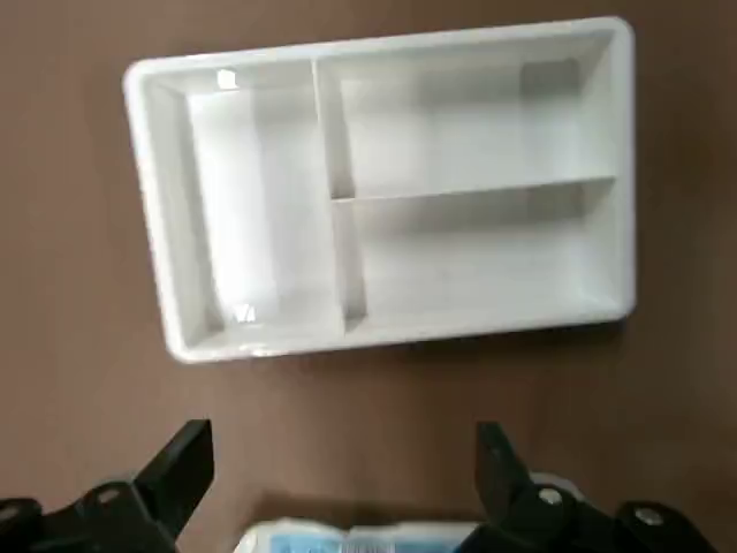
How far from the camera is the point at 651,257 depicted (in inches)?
10.02

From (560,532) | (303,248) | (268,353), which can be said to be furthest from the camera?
(303,248)

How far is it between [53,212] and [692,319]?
370 millimetres

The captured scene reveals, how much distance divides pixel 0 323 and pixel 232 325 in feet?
0.437

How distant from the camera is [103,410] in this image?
0.860 ft

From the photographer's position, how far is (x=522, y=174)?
0.801ft

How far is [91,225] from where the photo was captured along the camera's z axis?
24.7 cm

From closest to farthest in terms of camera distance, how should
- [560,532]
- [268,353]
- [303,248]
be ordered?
[560,532] → [268,353] → [303,248]

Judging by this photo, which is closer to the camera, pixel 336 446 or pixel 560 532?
pixel 560 532

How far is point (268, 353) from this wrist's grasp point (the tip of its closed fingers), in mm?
81

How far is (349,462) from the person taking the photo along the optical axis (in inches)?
10.60

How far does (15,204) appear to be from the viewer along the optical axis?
0.244 meters

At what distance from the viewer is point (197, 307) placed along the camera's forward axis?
0.237 meters

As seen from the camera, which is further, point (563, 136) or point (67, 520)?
point (563, 136)

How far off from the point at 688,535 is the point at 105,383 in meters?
0.278

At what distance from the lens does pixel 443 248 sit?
0.251 m

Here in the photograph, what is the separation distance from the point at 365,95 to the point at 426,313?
12.2 cm

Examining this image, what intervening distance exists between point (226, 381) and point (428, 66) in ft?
0.680

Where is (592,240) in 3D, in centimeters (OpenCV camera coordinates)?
(12.0, -2.3, 24.1)

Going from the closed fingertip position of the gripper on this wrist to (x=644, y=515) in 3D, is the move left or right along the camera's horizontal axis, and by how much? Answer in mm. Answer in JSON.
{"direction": "right", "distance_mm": 63}

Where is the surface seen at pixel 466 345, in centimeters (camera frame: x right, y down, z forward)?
(5.6, 3.6, 26.0)

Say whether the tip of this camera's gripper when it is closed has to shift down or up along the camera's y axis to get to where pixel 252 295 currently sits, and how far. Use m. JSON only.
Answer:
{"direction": "up", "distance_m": 0.044}

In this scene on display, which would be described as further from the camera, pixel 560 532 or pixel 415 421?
pixel 415 421

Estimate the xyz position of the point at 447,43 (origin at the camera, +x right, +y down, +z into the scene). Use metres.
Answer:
(0.036, -0.114, 0.211)

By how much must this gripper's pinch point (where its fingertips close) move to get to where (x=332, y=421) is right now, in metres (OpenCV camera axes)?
(-0.014, 0.031, 0.109)

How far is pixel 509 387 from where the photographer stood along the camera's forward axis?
0.867ft

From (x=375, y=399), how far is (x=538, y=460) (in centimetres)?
10.7
